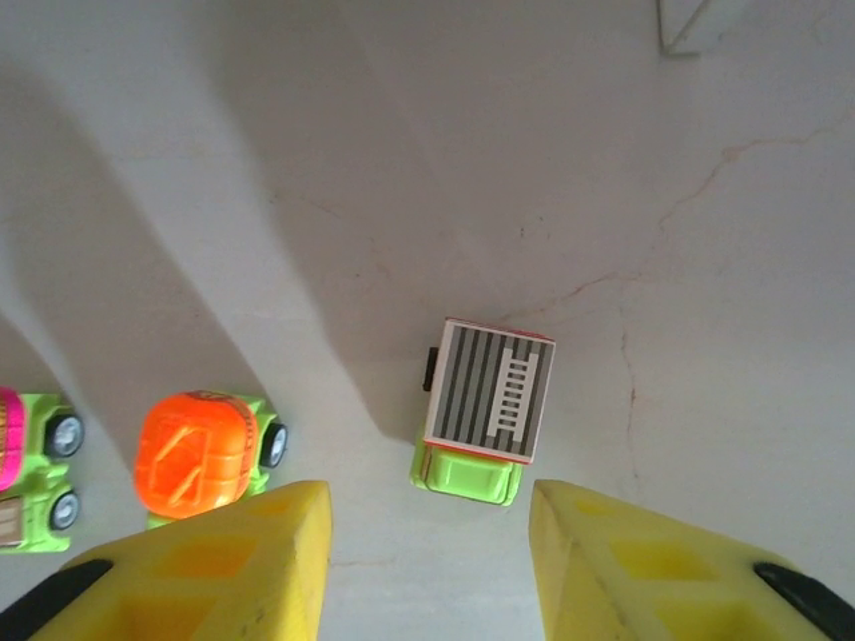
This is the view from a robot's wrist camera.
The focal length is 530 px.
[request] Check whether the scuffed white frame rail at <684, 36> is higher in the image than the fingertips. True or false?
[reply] True.
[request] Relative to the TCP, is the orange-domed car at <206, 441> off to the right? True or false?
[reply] False.
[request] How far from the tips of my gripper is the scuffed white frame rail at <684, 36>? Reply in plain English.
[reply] 14.1 cm in a straight line.
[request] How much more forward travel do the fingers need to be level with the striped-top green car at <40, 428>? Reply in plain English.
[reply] Still 4.9 cm.
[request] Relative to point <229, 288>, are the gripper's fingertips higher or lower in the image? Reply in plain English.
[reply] The gripper's fingertips are lower in the image.
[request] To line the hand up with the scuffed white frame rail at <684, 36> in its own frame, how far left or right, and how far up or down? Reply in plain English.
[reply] Move the gripper 6.9 cm to the right and 7.8 cm up.
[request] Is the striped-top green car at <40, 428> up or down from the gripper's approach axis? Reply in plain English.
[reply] To aim directly at the striped-top green car at <40, 428>, the end effector must shift, in its own frame, down.
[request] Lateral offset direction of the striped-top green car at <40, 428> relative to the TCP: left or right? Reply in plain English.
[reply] Left for the striped-top green car at <40, 428>.
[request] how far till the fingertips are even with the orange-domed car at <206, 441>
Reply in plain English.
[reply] Estimated 2.8 cm.
